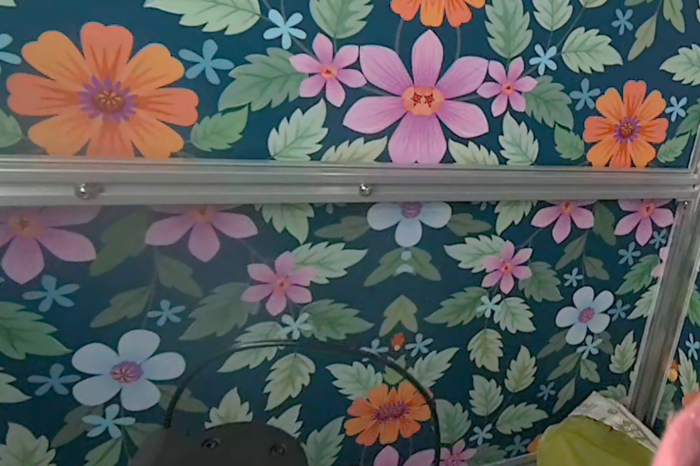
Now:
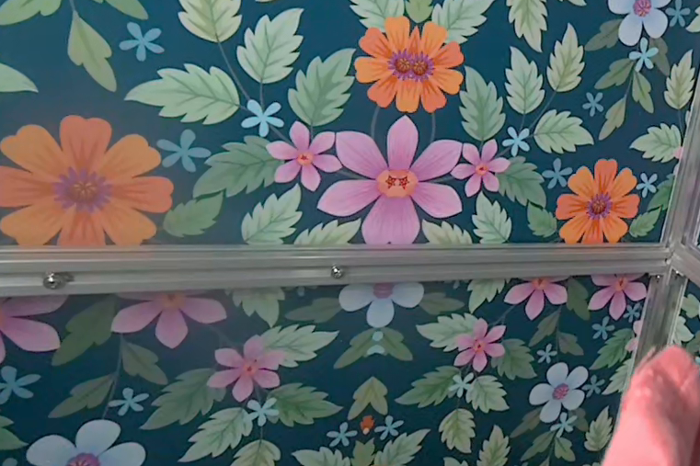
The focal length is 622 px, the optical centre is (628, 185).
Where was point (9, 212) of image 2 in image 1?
[37, 121]
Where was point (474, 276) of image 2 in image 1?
[501, 197]
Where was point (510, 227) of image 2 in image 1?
[536, 149]
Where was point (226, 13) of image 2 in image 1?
out of view
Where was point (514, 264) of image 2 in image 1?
[541, 186]
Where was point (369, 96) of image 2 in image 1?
[392, 8]
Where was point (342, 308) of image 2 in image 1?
[371, 226]
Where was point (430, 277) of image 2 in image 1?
[458, 197]
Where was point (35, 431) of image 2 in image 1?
[78, 339]
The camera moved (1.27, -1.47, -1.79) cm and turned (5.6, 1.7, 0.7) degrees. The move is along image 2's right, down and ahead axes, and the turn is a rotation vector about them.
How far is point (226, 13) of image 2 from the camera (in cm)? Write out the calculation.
Match in image 1: out of view, so can't triangulate
Depth by eye ~ 53.3 cm
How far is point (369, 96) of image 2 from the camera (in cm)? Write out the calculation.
Match in image 1: (392, 8)
Lens distortion: small, but non-square pixels can throw off triangulation
Depth by eye ~ 61.3 cm
